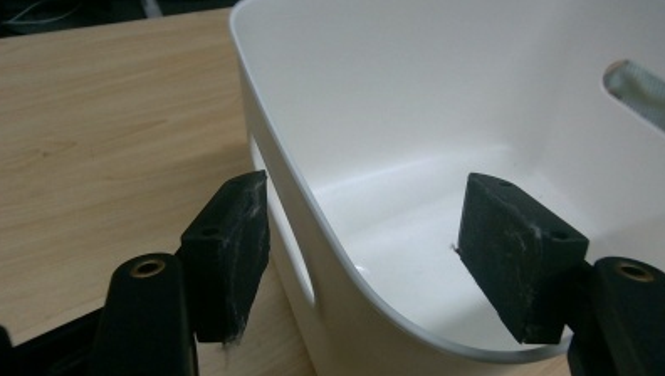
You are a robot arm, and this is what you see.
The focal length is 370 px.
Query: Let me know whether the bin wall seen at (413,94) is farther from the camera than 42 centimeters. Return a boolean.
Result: False
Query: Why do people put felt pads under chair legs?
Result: Felt pads help stop the chair from scratching the floor and make it quieter to move.
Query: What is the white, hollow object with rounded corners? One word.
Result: Bin
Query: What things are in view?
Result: An empty white plastic bin, a light wooden surface and two black gripper fingers are in view.
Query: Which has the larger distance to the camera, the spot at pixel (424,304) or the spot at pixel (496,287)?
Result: The spot at pixel (424,304)
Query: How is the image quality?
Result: Dim and slightly soft
